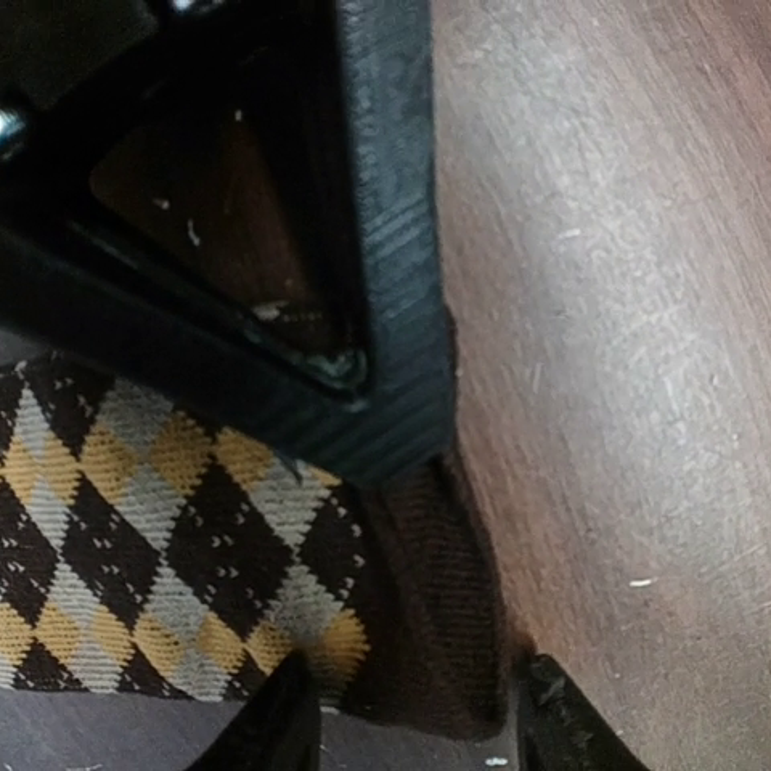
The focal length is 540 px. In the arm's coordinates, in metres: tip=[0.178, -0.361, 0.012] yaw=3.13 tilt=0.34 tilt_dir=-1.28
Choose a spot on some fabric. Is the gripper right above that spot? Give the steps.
Fabric: pixel (93, 538)
Spot straight below the gripper: (418, 682)
Error right in the image: about -0.067 m
Error up in the image: about 0.023 m
Image right, in the arm's axes = (cos(yaw), sin(yaw)) = (cos(3.13), sin(3.13)) = (-1.000, 0.012)
Image up, in the arm's axes = (-sin(yaw), cos(yaw)) = (-0.012, -1.000)
Move = error right * image right + error up * image up = -0.067 * (-1.000, 0.012) + 0.023 * (-0.012, -1.000) = (0.067, -0.024) m
New position = tip + move = (0.178, -0.361) + (0.067, -0.024) = (0.245, -0.385) m
Distance to move = sqrt(0.067^2 + (-0.024)^2) = 0.071 m
Lined up (within 0.02 m)? 0.071 >= 0.02, so no
